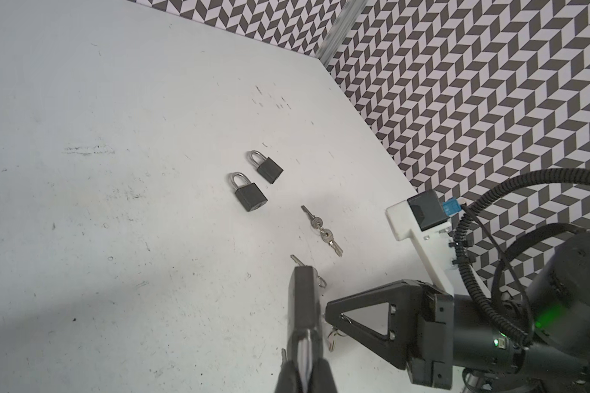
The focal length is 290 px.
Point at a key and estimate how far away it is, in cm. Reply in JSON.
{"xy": [328, 237], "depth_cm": 39.8}
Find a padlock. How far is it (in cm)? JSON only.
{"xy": [248, 193], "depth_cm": 35.3}
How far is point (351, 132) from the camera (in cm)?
64.4
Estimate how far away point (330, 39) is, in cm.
77.7
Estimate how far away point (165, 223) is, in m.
0.280
